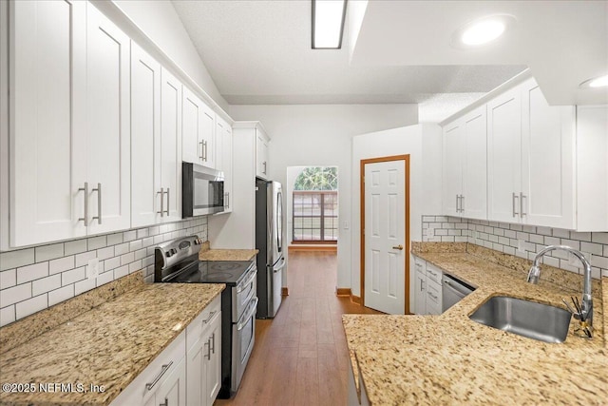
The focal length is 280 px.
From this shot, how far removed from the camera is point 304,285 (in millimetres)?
5094

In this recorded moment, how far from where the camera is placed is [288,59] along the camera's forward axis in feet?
10.5

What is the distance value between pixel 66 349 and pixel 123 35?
1.48m

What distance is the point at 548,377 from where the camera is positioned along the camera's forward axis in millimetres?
898

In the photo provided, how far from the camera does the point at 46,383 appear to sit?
907 millimetres

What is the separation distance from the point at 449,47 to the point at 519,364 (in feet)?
3.78

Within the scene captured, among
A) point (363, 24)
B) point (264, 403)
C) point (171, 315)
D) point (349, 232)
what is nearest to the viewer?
point (363, 24)

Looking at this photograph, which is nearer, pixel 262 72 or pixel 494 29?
pixel 494 29

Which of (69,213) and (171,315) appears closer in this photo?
(69,213)

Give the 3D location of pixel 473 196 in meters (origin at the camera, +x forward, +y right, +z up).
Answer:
(2.82, 1.73, 0.07)

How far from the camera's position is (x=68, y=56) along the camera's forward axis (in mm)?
1092

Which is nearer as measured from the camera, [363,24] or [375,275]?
[363,24]

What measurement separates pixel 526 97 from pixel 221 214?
10.5 feet

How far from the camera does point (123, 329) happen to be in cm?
130

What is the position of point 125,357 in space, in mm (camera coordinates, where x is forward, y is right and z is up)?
(1067, -689, -596)

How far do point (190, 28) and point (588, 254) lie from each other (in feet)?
12.6

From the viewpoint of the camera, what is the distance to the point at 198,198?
7.39 ft

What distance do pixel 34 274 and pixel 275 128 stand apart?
3.69 meters

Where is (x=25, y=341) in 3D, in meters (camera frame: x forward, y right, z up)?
(1.17, -1.19, -0.59)

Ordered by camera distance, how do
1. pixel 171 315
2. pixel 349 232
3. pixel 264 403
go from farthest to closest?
pixel 349 232 > pixel 264 403 > pixel 171 315

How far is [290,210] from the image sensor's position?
9.21m

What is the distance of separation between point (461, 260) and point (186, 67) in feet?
11.7

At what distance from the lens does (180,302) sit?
66.1 inches
